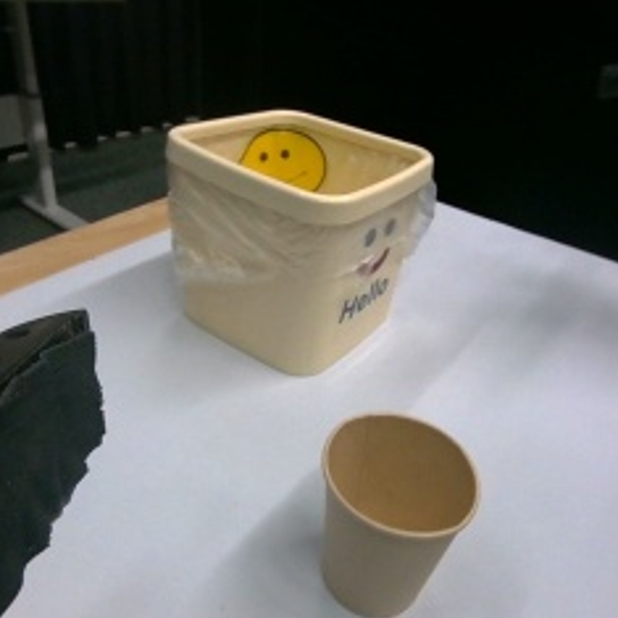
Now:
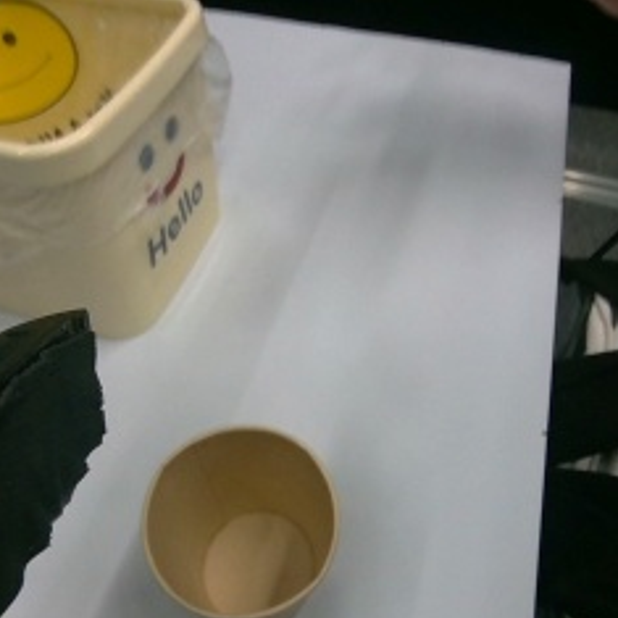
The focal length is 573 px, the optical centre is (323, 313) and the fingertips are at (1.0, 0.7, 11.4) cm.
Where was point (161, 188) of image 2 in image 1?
[370, 264]
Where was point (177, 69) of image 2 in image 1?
[411, 186]
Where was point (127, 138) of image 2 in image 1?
[367, 215]
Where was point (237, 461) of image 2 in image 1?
[390, 454]
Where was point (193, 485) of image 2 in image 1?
[353, 458]
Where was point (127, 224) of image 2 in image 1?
[342, 277]
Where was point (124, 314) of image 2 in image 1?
[307, 353]
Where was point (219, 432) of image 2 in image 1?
[390, 415]
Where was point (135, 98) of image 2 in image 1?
[380, 192]
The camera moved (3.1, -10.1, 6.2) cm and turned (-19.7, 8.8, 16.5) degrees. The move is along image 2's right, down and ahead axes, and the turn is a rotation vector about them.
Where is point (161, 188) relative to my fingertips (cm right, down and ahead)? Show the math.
Same point in image 1: (370, 264)
Lens distortion: small
Corrected for the turn = (370, 264) rotated by (19.7, -8.8, -16.5) degrees = (235, 54)
Disparity in y = 54 − 188 = -134 px
Pixels from centre = 54 − 313 = -259 px
Depth = (focal length × move down − pixels from centre × move ahead) ÷ disparity = (573 × (-10.1) − (-259) × 6.2) ÷ (-134) = (-5787.3 − (-1605.8)) ÷ (-134) = -4181.5 ÷ (-134) = 31.2 cm
Right of the camera = (x − centre x) × depth ÷ focal length = (161 − 323) × 31.2 ÷ 573 = -8.8 cm
Down from the camera = (y − centre y) × depth ÷ focal length = (188 − 313) × 31.2 ÷ 573 = -6.8 cm
From the fingertips = (right, down, depth) − fingertips = (-8.8, -6.8, 31.2) − (1.0, 0.7, 11.4) = (-9.8, -7.5, 19.8) cm
Between the fingers? no
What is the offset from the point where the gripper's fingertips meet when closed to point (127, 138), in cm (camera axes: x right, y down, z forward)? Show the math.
Same point in image 1: (367, 215)
Lens distortion: small
Corrected for the turn = (367, 215) rotated by (19.7, -8.8, -16.5) degrees = (214, -5)
Disparity in y = -5 − 138 = -143 px
Pixels from centre = -5 − 313 = -318 px
Depth = (focal length × move down − pixels from centre × move ahead) ÷ disparity = (573 × (-10.1) − (-318) × 6.2) ÷ (-143) = (-5787.3 − (-1971.6)) ÷ (-143) = -3815.7 ÷ (-143) = 26.7 cm
Right of the camera = (x − centre x) × depth ÷ focal length = (127 − 323) × 26.7 ÷ 573 = -9.1 cm
Down from the camera = (y − centre y) × depth ÷ focal length = (138 − 313) × 26.7 ÷ 573 = -8.2 cm
From the fingertips = (right, down, depth) − fingertips = (-9.1, -8.2, 26.7) − (1.0, 0.7, 11.4) = (-10.1, -8.9, 15.3) cm
Between the fingers? no
